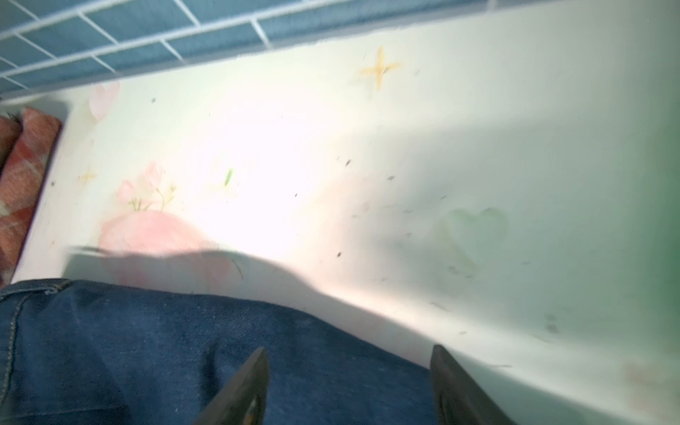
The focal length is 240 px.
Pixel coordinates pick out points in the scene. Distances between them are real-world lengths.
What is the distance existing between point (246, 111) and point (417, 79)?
150mm

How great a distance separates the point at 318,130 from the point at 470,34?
0.128 meters

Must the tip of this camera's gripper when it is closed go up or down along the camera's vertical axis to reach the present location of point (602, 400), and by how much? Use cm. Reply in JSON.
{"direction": "down", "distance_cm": 3.1}

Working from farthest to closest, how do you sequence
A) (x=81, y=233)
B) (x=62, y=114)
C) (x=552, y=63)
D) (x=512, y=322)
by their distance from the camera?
(x=62, y=114), (x=81, y=233), (x=552, y=63), (x=512, y=322)

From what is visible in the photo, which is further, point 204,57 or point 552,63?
point 204,57

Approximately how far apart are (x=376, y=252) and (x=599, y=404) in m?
0.128

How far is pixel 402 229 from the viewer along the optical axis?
0.519 feet

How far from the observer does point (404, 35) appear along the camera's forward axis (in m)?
0.189

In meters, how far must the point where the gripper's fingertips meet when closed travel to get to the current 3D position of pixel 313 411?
0.056

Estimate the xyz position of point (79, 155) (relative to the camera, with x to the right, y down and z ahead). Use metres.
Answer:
(-0.308, -0.070, 0.277)

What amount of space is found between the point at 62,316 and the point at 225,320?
14.5cm

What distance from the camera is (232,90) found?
230 millimetres

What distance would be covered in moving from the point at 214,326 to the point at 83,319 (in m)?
0.113

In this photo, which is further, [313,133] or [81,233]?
[81,233]

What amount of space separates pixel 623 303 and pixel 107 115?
18.54 inches

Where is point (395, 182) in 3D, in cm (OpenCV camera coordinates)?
(3.5, -2.4, 16.6)

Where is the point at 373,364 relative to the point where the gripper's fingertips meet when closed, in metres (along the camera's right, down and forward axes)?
(0.017, 0.024, 0.038)

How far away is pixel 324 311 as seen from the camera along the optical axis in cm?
16.1

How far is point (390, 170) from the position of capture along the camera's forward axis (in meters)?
0.169

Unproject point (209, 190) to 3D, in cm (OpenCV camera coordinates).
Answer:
(-12.0, -2.4, 21.1)

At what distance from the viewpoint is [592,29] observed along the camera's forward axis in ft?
0.496

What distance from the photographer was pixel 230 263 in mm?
190

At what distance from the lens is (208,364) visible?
147 mm

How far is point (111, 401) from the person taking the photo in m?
0.167

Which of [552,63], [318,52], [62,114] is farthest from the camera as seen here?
[62,114]

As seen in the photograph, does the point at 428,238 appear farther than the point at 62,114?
No

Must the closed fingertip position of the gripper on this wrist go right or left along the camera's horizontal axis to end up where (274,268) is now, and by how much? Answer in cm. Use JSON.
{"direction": "left", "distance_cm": 5.1}
